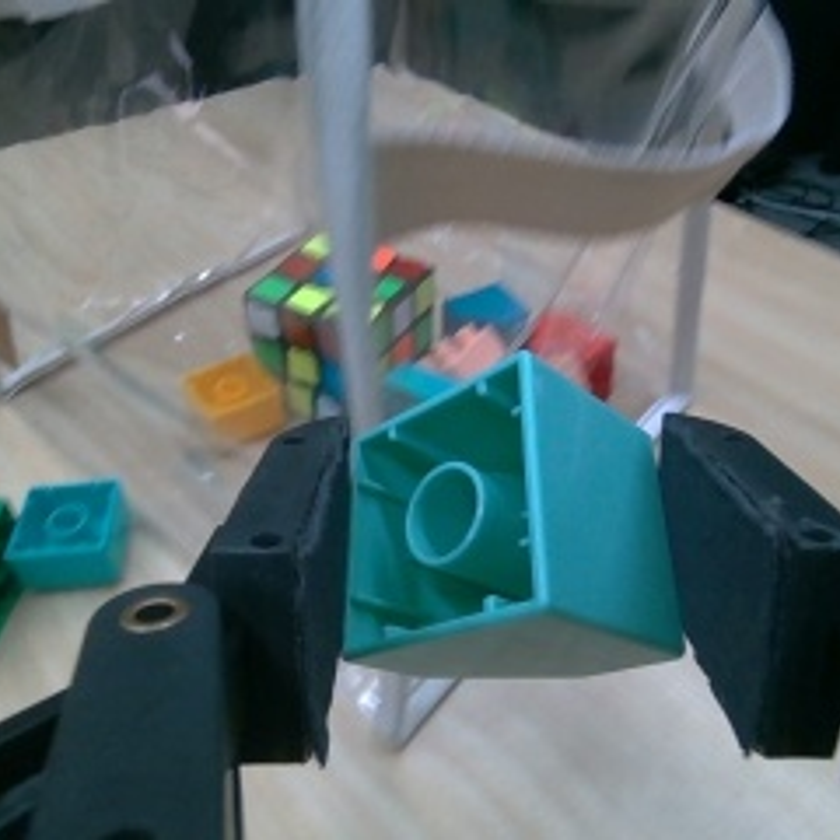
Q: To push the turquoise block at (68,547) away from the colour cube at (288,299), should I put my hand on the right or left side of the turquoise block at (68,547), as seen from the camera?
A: right
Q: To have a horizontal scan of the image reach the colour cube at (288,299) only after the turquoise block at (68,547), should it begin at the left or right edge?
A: left
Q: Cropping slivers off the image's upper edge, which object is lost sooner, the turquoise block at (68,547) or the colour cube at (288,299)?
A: the colour cube
